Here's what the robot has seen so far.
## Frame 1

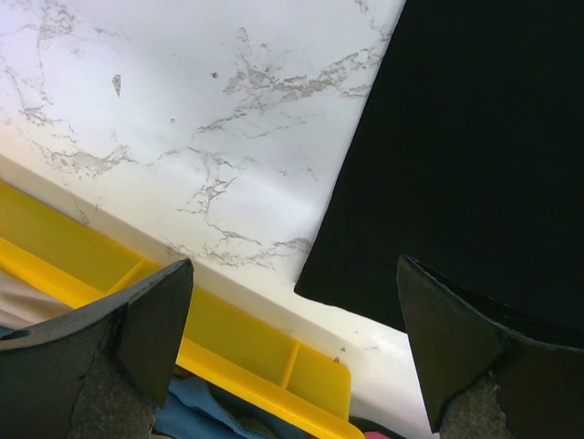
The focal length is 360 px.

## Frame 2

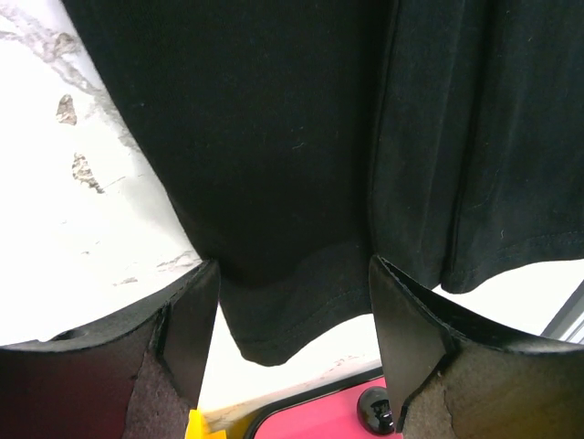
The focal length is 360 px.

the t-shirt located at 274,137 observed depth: 0.12m
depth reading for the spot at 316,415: 0.25m
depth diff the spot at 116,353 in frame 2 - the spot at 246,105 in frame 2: -0.05m
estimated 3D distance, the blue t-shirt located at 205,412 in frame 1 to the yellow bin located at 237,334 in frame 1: 0.05m
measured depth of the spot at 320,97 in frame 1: 0.18m
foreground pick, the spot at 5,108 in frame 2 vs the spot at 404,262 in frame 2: the spot at 5,108 in frame 2
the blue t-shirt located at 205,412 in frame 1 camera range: 0.22m
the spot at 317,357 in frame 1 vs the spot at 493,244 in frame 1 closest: the spot at 493,244 in frame 1
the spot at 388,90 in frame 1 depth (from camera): 0.17m
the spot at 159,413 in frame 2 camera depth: 0.08m
